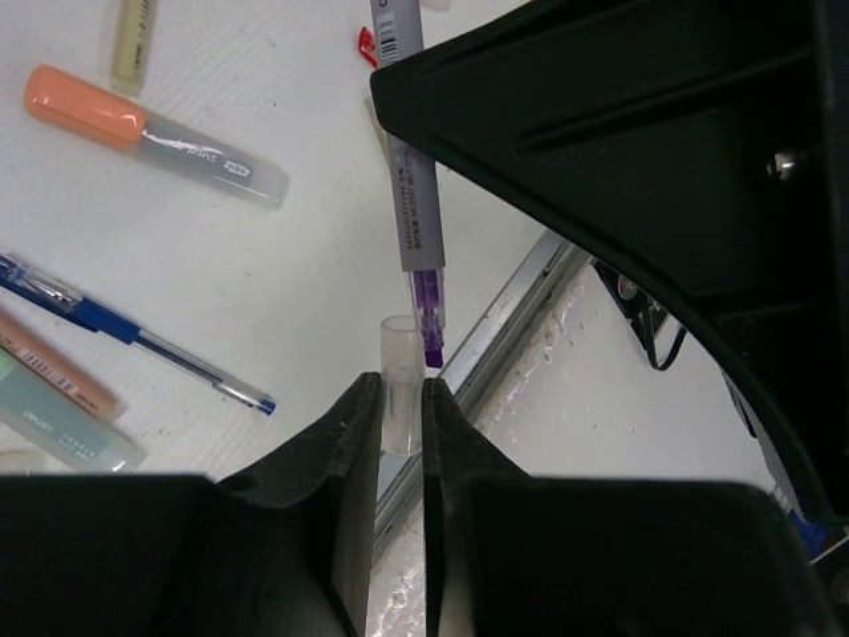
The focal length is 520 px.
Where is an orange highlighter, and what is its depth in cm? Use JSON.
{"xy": [63, 100], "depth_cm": 22.2}
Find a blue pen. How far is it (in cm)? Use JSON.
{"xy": [33, 285], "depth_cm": 23.1}
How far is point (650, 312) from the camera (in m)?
0.485
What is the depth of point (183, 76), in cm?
25.9
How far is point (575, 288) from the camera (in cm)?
43.3
